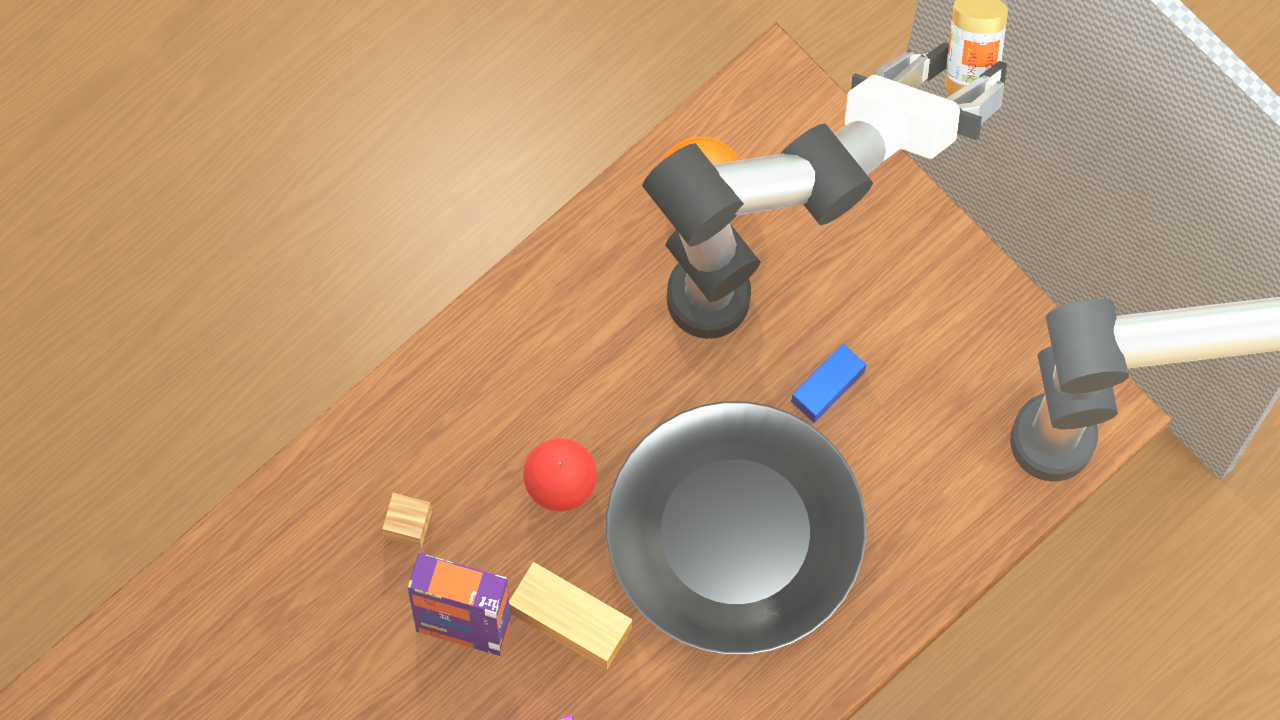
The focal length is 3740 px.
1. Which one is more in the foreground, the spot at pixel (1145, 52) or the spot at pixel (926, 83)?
the spot at pixel (1145, 52)
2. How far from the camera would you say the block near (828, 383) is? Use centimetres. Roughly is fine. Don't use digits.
three hundred forty-eight centimetres
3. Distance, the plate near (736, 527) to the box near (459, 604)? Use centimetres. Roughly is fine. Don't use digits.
thirty-two centimetres
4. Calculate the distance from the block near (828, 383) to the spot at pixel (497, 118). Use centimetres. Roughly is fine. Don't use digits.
one hundred seven centimetres
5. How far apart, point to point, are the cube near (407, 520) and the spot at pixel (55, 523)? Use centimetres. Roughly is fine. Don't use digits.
ninety-nine centimetres
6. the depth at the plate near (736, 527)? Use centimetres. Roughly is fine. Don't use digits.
three hundred forty-six centimetres
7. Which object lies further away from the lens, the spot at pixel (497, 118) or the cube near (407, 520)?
the spot at pixel (497, 118)
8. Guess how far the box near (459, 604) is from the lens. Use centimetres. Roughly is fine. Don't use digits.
three hundred twenty-seven centimetres
